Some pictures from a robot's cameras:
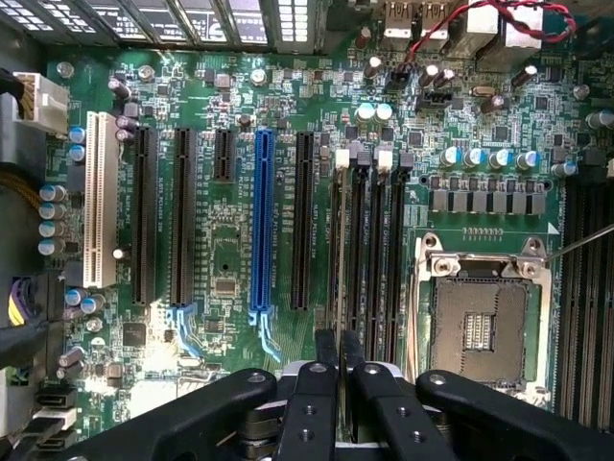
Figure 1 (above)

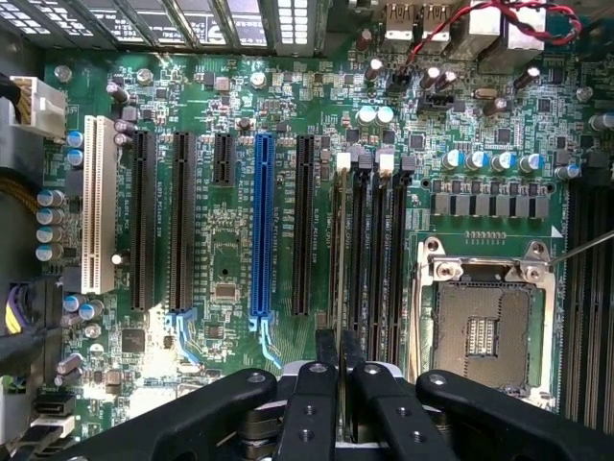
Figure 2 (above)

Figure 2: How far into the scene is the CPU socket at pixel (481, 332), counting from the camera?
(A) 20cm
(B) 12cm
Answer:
A
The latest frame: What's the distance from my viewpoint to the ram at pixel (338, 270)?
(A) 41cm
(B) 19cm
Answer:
B
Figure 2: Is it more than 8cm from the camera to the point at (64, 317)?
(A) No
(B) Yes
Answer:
B
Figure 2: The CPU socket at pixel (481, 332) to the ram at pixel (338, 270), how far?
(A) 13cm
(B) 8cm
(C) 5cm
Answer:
B
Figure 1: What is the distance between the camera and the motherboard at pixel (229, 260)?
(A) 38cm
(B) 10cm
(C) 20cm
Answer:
C
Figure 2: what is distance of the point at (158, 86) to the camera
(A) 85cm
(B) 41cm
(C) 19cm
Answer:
C
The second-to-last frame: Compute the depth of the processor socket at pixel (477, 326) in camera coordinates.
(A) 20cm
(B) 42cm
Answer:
A
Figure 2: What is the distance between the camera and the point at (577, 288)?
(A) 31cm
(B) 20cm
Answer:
B
